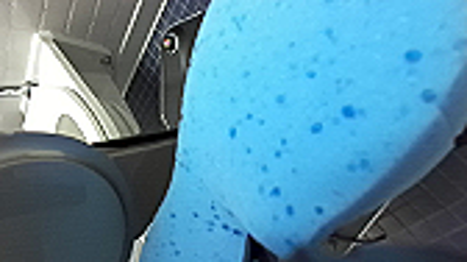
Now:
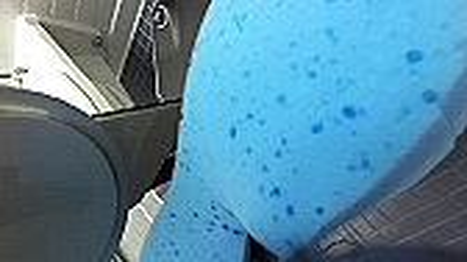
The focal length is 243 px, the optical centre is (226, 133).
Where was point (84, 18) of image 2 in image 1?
[97, 38]
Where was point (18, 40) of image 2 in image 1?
[31, 55]
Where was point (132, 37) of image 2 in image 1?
[140, 57]
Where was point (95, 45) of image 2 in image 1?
[104, 63]
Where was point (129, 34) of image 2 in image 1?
[137, 55]
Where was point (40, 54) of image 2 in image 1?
[50, 70]
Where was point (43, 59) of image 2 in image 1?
[53, 75]
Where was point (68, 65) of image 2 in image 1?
[76, 82]
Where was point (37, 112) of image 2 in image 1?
[61, 153]
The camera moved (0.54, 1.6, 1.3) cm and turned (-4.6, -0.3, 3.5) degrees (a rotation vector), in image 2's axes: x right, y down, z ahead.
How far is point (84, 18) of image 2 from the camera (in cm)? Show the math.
Same point in image 1: (97, 38)
Lens distortion: small
Without the rotation = (97, 38) rotated by (4.6, 0.3, -3.5) degrees = (88, 23)
Disparity in y = 23 − 18 = 5 px, too small to triangulate
Depth ≈ 89.7 cm
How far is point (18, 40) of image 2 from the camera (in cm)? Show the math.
Same point in image 1: (31, 55)
Lens distortion: small
Without the rotation = (31, 55) rotated by (4.6, 0.3, -3.5) degrees = (23, 46)
Disparity in y = 46 − 40 = 6 px, too small to triangulate
Depth ≈ 80.4 cm
